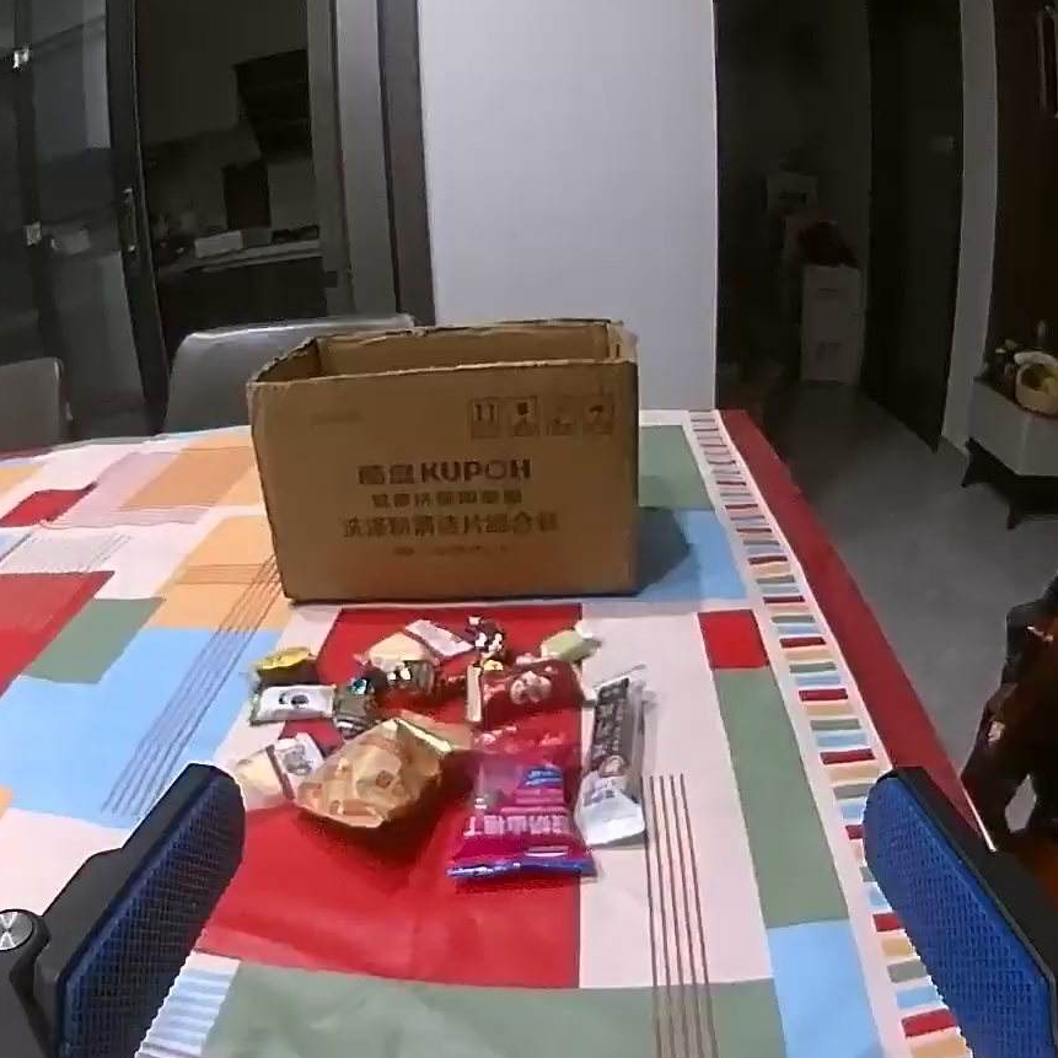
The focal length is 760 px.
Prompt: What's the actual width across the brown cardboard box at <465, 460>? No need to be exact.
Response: 23 centimeters.

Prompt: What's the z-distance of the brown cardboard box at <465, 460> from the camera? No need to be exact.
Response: 43 centimeters.

